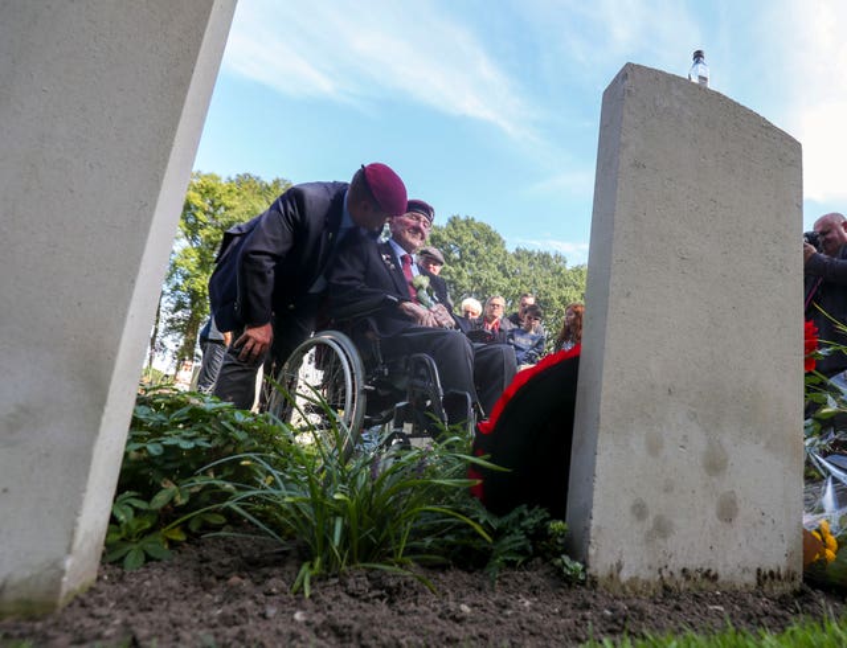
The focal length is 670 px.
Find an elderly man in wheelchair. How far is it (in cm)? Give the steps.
Location: (399, 340)
Endpoints: (346, 237), (441, 427)
Size in pixels = √((441 − 346)² + (427 − 237)²) = 212 px
Actual size ≈ 86.7 cm
Depth = focal length × actual size ÷ size in pixels = 670 × 86.7 ÷ 212 = 274.0 cm
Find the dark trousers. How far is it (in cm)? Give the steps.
Location: (458, 361)
Endpoints: (383, 337), (511, 381)
Size in pixels = √((511 − 383)² + (381 − 337)²) = 135 px
Actual size ≈ 55.5 cm
Depth = focal length × actual size ÷ size in pixels = 670 × 55.5 ÷ 135 = 275.4 cm
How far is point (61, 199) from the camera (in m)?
1.27
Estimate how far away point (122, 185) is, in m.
1.28
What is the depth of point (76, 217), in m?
1.26
